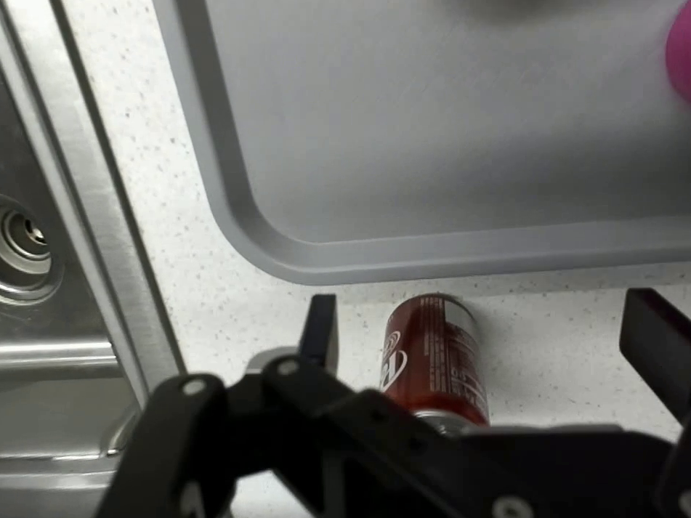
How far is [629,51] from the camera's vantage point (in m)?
0.246

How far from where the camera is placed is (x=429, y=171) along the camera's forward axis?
28.6cm

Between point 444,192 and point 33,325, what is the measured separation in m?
0.452

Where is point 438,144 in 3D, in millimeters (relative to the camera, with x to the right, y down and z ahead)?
(50, -61, 279)

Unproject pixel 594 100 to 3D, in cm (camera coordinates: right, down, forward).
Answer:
(12.5, -8.0, 25.8)

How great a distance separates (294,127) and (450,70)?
87 mm

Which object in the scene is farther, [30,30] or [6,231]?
[6,231]

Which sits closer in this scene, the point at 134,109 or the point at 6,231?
the point at 134,109

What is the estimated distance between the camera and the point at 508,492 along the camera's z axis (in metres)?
0.070

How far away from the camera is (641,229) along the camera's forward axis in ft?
0.914

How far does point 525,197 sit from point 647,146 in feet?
0.214

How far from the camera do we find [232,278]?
1.113 feet

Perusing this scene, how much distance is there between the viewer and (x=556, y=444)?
88 millimetres

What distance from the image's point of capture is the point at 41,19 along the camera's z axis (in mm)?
284

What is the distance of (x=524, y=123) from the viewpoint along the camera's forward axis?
268mm

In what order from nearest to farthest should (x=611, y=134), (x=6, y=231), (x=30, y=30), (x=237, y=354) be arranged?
1. (x=611, y=134)
2. (x=30, y=30)
3. (x=237, y=354)
4. (x=6, y=231)

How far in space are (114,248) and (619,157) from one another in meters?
0.298

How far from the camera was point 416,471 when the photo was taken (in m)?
0.077

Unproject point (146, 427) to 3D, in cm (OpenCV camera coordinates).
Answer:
(-3.5, 3.0, 9.7)

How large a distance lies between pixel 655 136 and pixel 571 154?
4.2 centimetres

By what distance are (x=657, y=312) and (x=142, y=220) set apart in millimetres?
284

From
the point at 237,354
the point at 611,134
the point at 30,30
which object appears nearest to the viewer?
the point at 611,134

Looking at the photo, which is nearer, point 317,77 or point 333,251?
point 317,77
